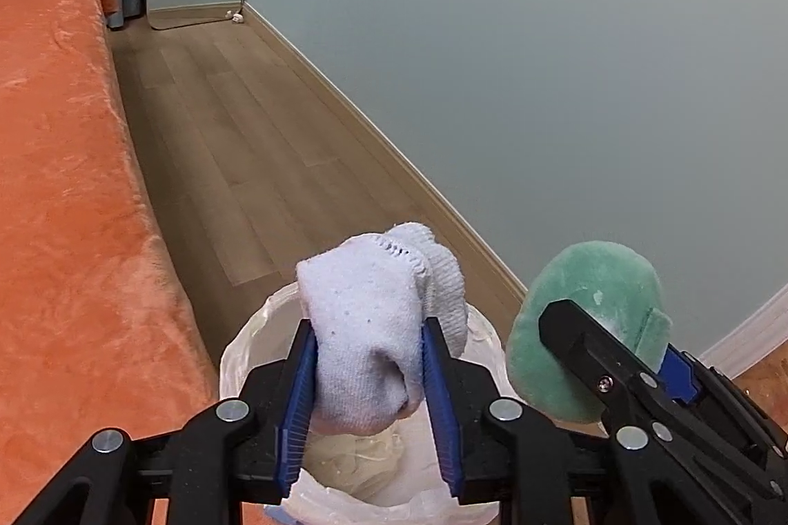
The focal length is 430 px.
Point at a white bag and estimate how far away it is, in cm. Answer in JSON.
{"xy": [412, 513], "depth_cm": 25.5}
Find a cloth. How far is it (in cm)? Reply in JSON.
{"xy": [370, 292], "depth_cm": 10.8}
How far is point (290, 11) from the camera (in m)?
1.52
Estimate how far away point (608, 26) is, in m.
0.65
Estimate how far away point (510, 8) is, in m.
0.81
